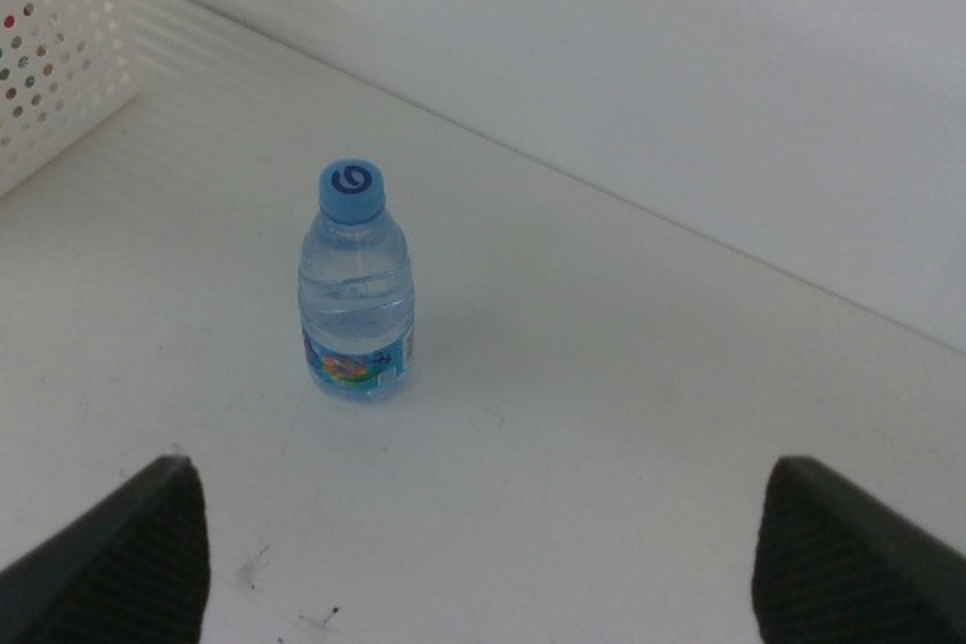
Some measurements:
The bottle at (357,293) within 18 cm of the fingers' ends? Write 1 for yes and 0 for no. 0
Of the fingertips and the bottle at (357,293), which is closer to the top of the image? the bottle at (357,293)
